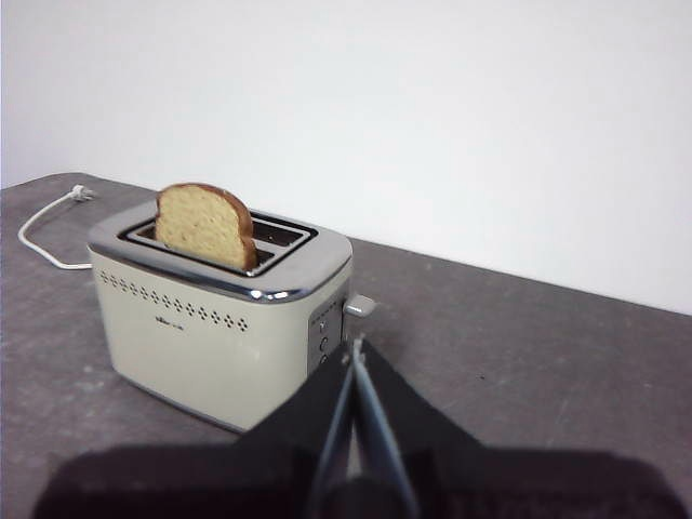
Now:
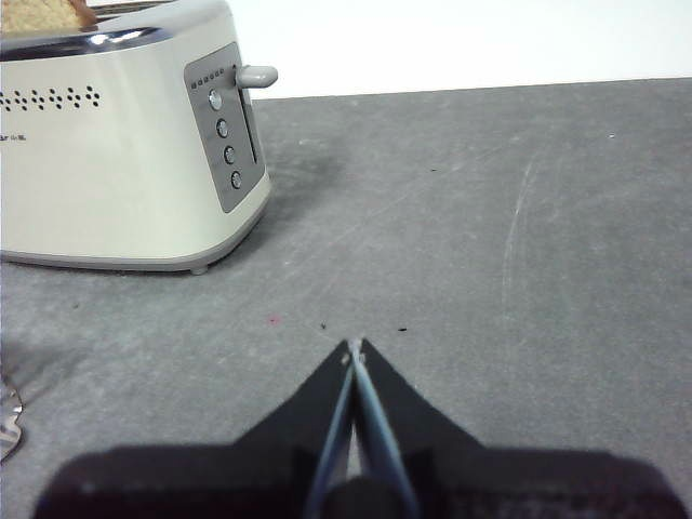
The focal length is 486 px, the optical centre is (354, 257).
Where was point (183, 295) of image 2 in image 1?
hidden
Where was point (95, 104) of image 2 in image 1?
[242, 330]
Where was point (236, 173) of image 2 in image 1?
hidden
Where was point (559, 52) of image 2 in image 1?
[619, 274]
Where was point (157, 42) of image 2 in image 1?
[296, 301]
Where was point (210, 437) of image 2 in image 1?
out of view
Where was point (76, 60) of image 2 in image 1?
[237, 302]
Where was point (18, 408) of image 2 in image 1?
out of view
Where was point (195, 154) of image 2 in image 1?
[299, 368]
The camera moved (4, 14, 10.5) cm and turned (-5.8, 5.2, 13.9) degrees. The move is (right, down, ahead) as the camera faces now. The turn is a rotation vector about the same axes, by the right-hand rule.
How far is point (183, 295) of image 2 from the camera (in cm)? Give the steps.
Same point in image 1: hidden, so can't triangulate
Depth: about 36.4 cm
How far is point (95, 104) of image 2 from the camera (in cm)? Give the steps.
Same point in image 1: (242, 330)
Lens distortion: small
With the camera's turn undone = (242, 330) rotated by (5.8, -5.2, -13.9) degrees = (212, 312)
Parallax in y = 312 - 104 = 208 px
Pixels from centre = 312 - 257 = 55 px
Depth = (focal length * move down - pixels from centre * move ahead) / parallax = (486 * 14 - 55 * 10.5) / 208 = (6804 - 577.5) / 208 = 6226.5 / 208 = 29.9 cm
